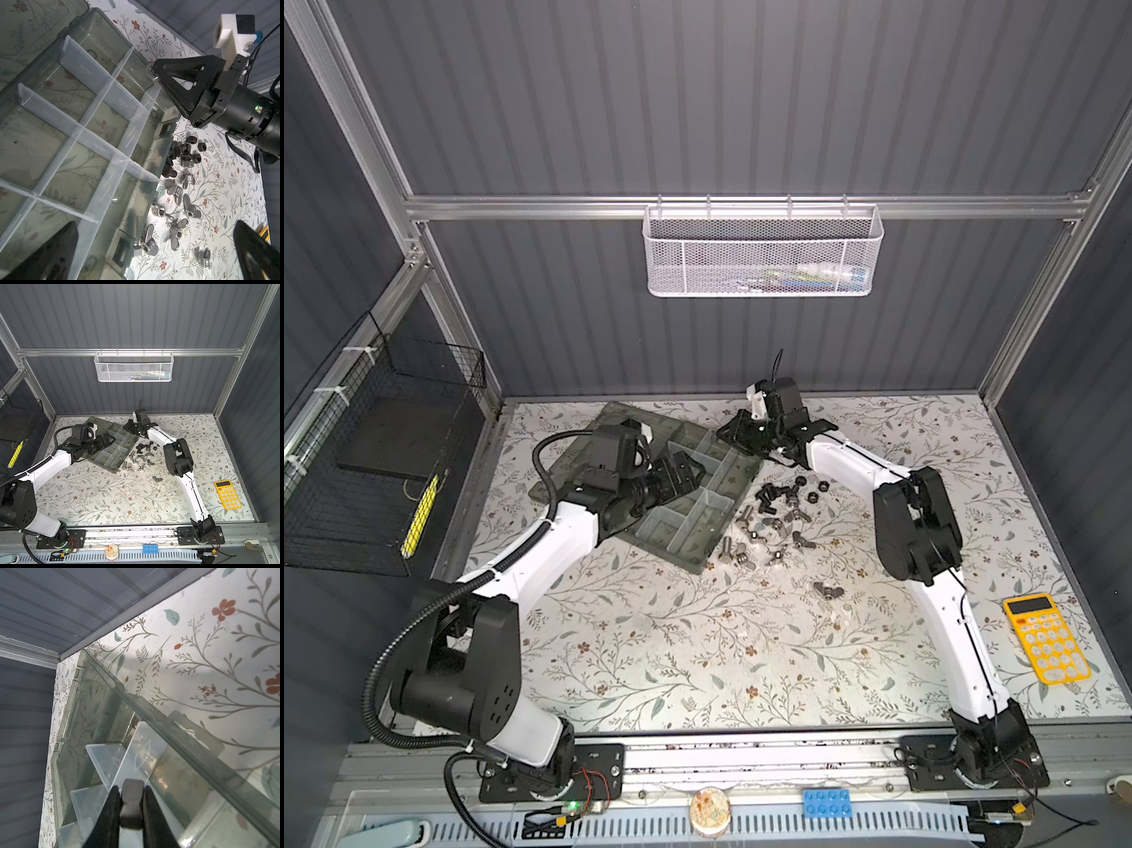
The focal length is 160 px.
In the photo, the black nuts @ (192, 140) is found to the right of the gripper.
To be level with the black nuts @ (192, 140), the gripper must still advance 26 cm.
